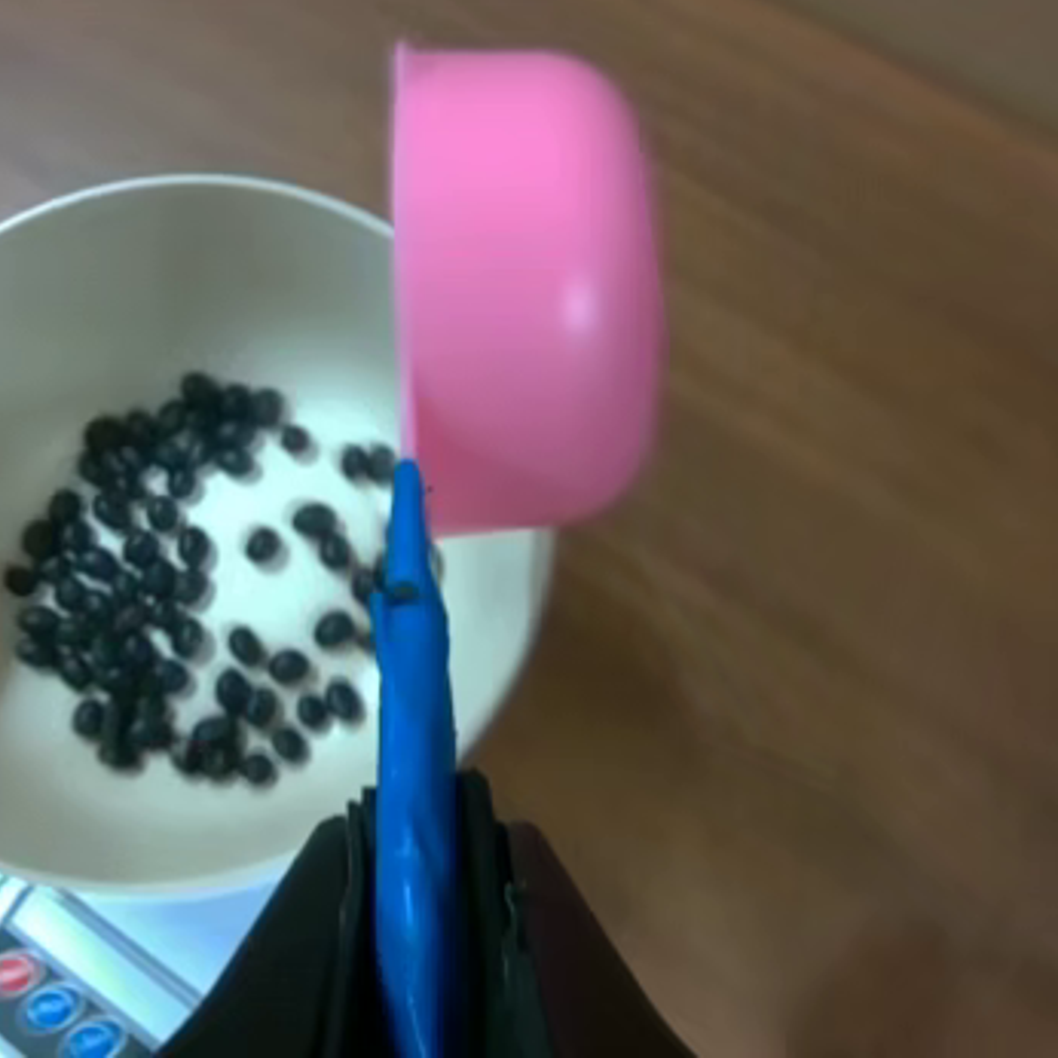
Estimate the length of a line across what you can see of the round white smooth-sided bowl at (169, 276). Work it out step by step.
Physical size ≈ 16.1 cm
Edge pixels: (63, 886), (107, 187)
Size in pixels = √((107 - 63)² + (886 - 187)²) = 700 px
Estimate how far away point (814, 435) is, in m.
0.334
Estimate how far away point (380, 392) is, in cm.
28.1
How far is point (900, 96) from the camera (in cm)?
38.2
